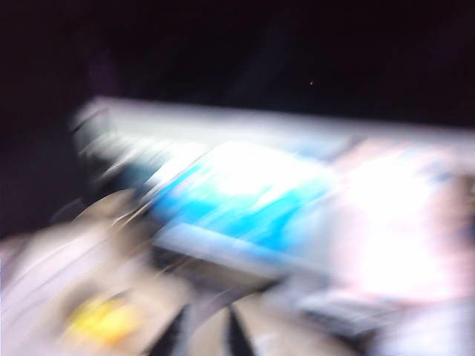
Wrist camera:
distance, fingertips to the yellow blob located at column 100, row 322 (centimetres): 45
